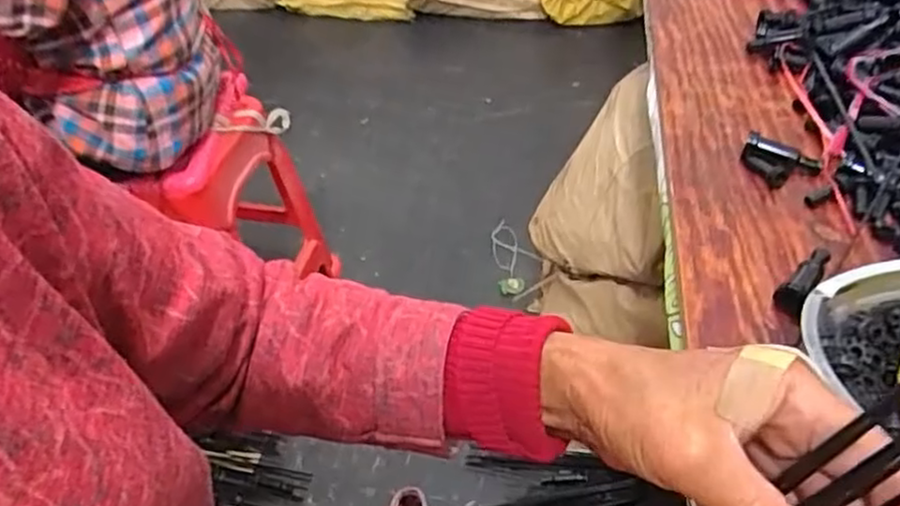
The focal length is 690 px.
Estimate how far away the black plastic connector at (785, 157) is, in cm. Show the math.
Edges: (744, 143), (818, 174)
Actual size ≈ 7.0 cm
Apparent size = sqrt((818 - 744)^2 + (174 - 143)^2) = 80 px
Distance = focal length * actual size / apparent size = 690 * 7.0 / 80 = 60.4 cm
